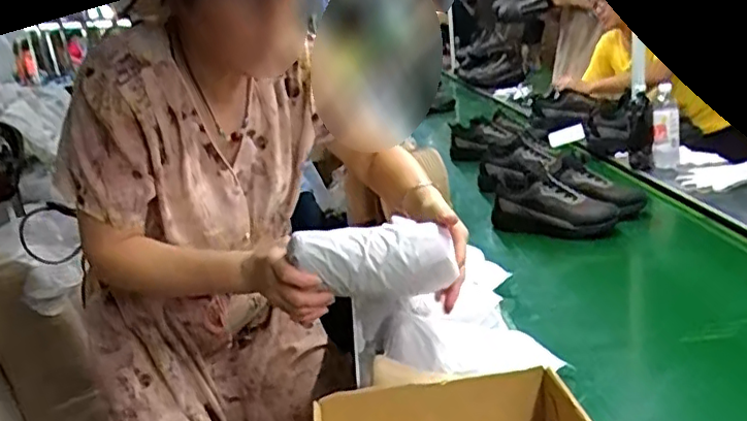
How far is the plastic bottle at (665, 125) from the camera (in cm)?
174.2
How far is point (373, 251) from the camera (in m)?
0.758
